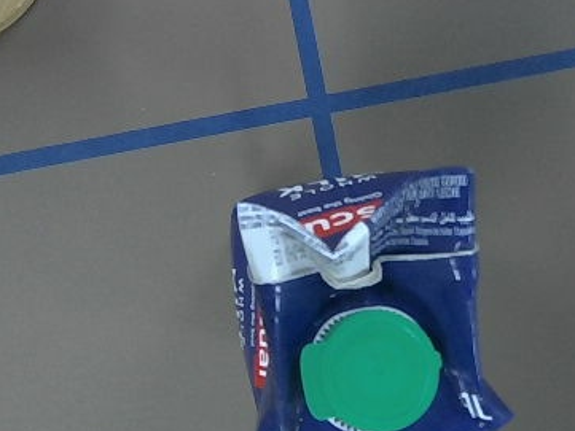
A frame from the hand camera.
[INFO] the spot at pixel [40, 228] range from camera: 14.9 in
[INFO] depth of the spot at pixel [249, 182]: 15.0 in
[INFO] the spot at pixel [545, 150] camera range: 15.0 in
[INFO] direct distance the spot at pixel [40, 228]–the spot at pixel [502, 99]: 9.7 in
